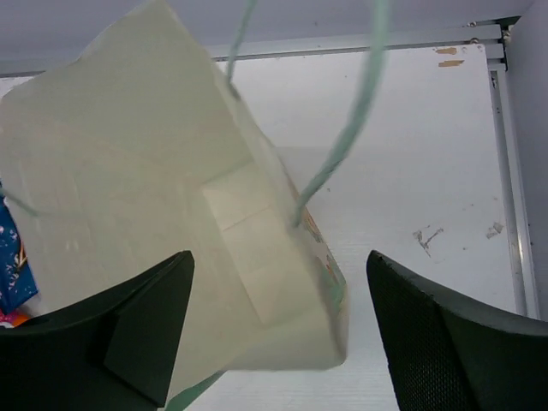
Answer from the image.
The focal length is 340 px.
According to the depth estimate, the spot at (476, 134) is forty-two centimetres from the camera.
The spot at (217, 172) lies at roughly forty-three centimetres from the camera.
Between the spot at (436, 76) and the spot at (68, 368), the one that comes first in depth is the spot at (68, 368).
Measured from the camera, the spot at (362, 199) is forty-two centimetres away.
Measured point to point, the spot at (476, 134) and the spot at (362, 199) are seventeen centimetres apart.
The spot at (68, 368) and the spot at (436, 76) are forty-nine centimetres apart.
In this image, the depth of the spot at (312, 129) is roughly forty-five centimetres.
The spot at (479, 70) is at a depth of forty-three centimetres.
